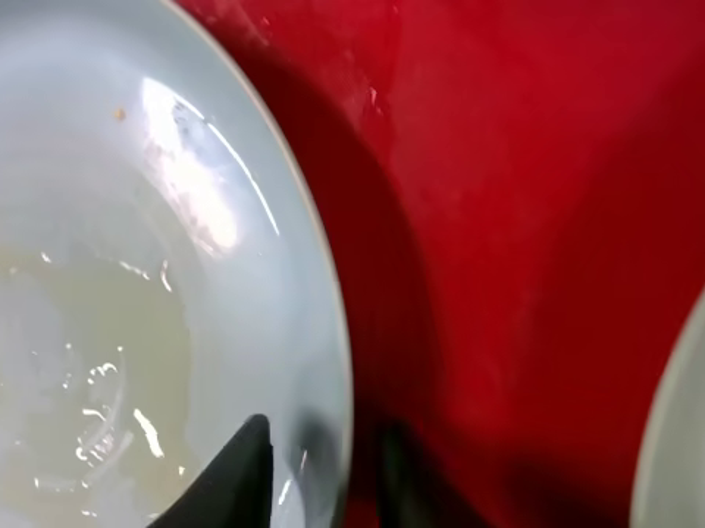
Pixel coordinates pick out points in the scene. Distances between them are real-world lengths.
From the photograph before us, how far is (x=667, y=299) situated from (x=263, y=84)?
3.44 inches

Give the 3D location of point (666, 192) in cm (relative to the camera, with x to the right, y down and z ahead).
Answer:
(5.3, -1.2, 8.3)

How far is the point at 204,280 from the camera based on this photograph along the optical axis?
107 millimetres

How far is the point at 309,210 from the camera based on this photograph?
96mm

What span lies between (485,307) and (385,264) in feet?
0.068

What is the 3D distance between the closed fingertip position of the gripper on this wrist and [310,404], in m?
0.008

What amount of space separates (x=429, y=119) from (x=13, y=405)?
13.2 cm

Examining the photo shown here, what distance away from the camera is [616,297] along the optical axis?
3.39 inches

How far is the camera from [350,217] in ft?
0.322

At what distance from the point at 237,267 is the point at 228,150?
0.085 feet

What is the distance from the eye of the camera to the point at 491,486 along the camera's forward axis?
9.3 centimetres

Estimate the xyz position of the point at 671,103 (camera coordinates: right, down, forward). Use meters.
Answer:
(0.053, -0.027, 0.082)

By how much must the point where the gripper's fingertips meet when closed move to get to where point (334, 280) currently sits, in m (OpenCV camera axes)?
(0.002, -0.031, 0.001)

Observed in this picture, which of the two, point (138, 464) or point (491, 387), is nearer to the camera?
point (491, 387)

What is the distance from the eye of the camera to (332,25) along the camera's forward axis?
97 mm

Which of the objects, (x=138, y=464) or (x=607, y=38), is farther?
(x=138, y=464)

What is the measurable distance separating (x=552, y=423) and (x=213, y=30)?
0.107 metres

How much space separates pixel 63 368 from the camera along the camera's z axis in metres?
0.119

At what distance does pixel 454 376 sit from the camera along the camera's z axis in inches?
3.71

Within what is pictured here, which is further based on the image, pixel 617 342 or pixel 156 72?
pixel 156 72

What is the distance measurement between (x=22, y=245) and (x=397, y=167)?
0.334ft

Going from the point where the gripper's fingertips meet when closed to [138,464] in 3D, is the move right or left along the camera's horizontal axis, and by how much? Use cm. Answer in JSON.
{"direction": "left", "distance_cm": 4.7}

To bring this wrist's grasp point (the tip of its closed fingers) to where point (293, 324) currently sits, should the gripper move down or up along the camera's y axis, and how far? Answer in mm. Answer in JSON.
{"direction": "up", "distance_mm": 22}

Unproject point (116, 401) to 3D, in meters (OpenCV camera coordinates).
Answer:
(-0.059, 0.034, 0.115)

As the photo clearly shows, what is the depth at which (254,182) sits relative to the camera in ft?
0.335
